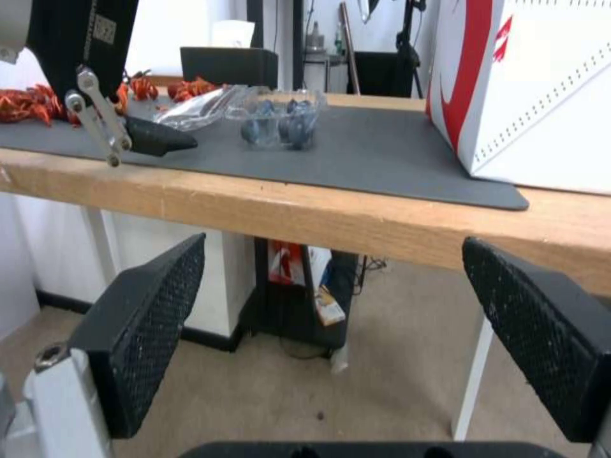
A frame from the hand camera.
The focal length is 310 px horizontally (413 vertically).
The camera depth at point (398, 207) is 19.6 cm.
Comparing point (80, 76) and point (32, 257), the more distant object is point (32, 257).
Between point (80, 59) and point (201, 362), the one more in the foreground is point (80, 59).
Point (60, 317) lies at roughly 139.7 cm from the camera.
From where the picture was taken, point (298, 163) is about 27.0 cm away.
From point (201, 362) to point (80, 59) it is 111.6 cm.
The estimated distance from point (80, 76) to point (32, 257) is 160.8 cm.
